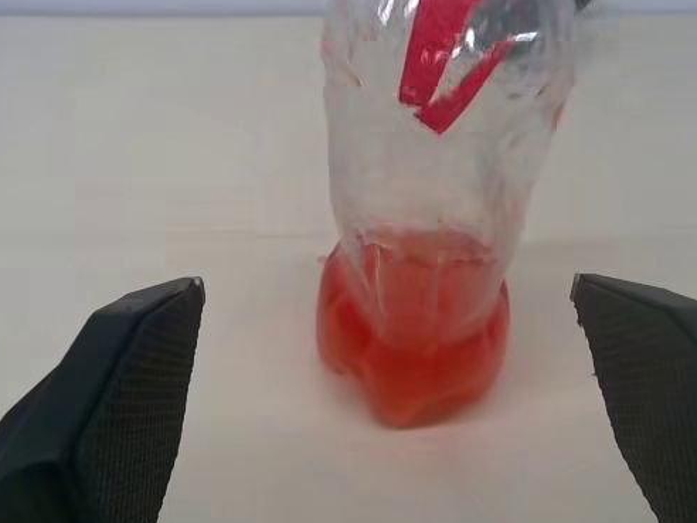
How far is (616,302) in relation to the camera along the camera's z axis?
0.09m

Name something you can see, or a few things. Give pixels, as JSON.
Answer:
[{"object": "little red drink", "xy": [414, 346]}]

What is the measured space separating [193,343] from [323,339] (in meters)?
0.10

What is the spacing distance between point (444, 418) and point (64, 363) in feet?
0.47

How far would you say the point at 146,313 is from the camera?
3.03 inches

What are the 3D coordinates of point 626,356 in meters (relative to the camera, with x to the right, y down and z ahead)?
(0.043, 0.015, 0.086)

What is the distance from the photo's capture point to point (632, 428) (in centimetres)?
8.4

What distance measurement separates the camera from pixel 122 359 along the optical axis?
0.223 ft

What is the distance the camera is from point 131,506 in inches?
2.73

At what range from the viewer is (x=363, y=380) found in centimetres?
18.3

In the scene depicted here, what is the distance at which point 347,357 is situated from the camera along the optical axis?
0.18 meters

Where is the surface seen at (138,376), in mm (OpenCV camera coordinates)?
(-27, 15, 72)

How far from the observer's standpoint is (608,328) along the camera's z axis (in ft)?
0.30

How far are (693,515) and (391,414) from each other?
0.384 feet
